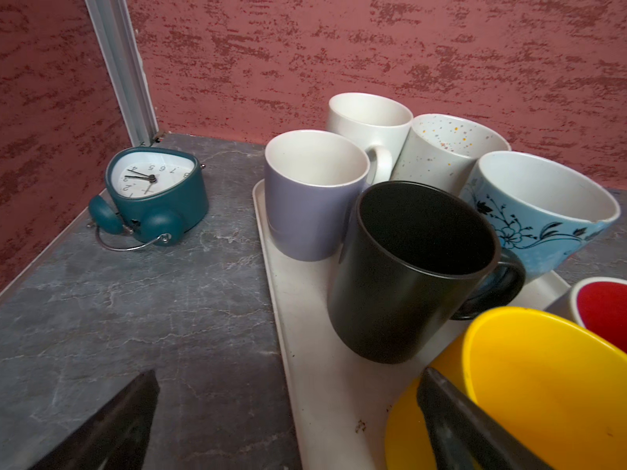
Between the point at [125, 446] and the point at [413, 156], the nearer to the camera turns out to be the point at [125, 446].
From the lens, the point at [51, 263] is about 21.6 cm away.
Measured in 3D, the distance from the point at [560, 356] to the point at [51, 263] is 35.7 cm.
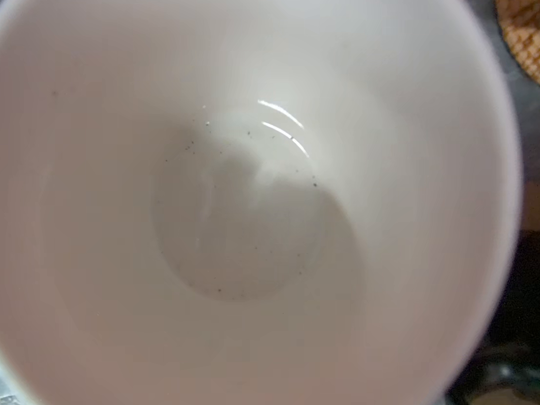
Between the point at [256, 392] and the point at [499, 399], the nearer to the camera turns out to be the point at [256, 392].
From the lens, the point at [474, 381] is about 13.0 cm away.
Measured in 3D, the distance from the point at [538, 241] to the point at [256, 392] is 15.0 cm.
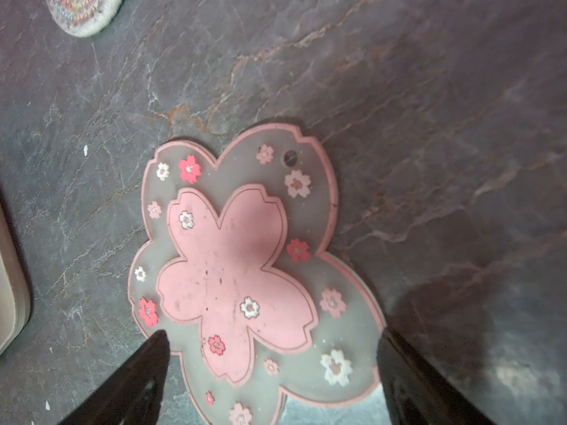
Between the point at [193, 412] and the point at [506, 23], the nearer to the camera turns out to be the point at [506, 23].
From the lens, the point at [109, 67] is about 15.9 cm away.
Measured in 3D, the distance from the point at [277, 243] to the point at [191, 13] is 12.2 cm.
